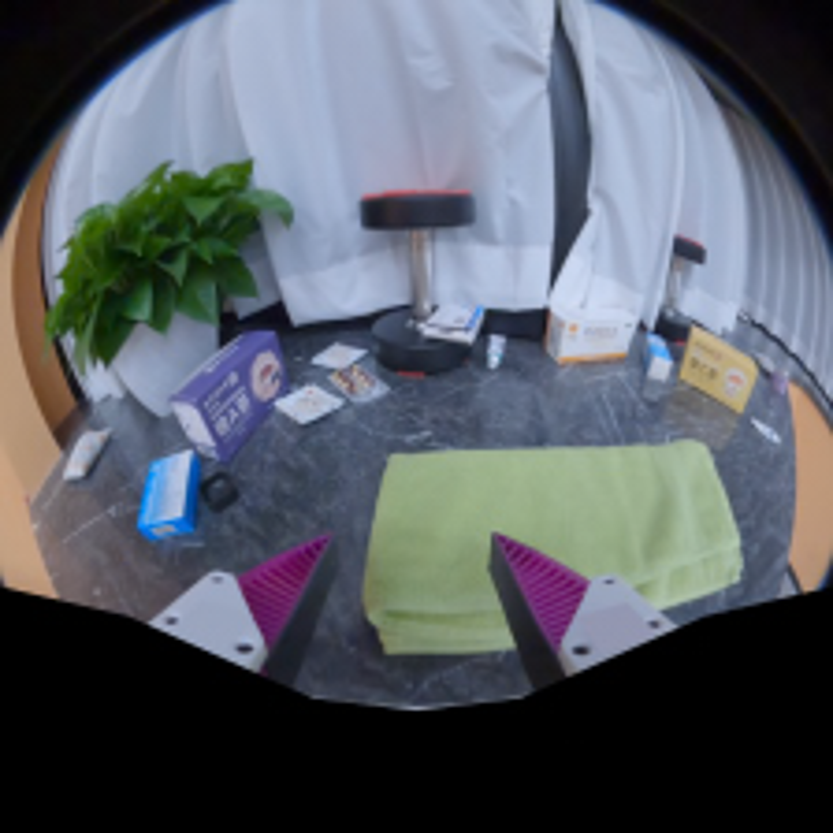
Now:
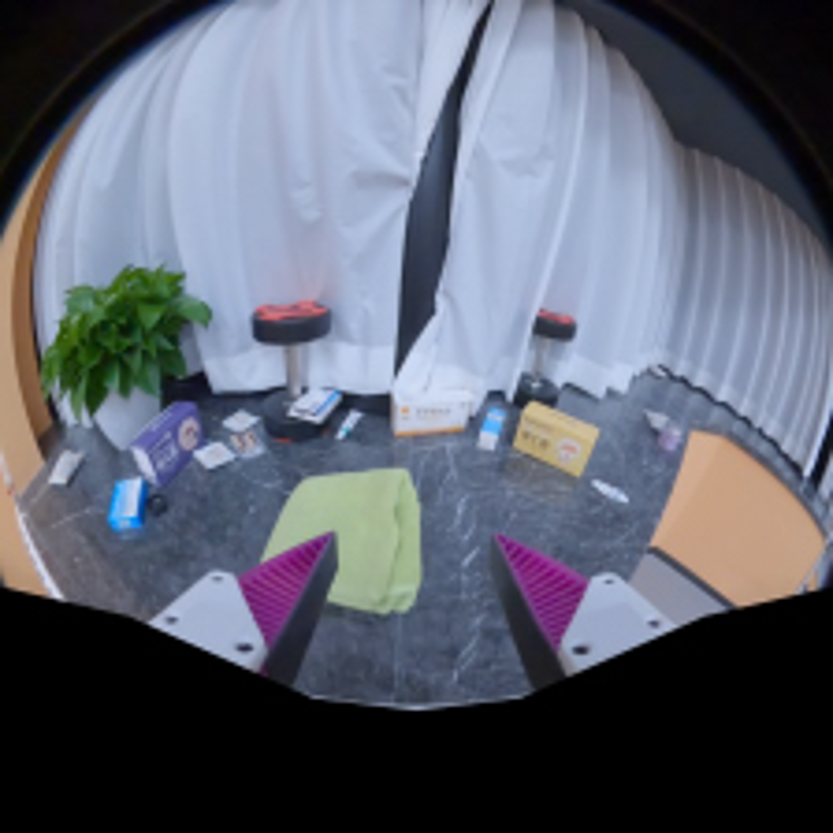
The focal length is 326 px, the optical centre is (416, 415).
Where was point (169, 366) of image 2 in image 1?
[229, 287]
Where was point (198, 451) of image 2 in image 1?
[283, 400]
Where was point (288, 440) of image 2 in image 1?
[419, 374]
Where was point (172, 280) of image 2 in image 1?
[234, 170]
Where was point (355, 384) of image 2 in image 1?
[501, 298]
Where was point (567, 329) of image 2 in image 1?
[700, 253]
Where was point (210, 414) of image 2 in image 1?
[290, 353]
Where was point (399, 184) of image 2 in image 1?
[536, 70]
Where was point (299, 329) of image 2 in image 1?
[439, 209]
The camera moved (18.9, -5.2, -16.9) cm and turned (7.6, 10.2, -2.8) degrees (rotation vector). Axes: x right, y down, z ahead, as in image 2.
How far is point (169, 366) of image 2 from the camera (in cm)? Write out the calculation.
In image 1: (229, 287)
Lens distortion: too large to triangulate
Depth ≈ 52.9 cm
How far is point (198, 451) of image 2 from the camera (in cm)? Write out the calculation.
In image 1: (283, 400)
Lens distortion: too large to triangulate
Depth ≈ 56.5 cm
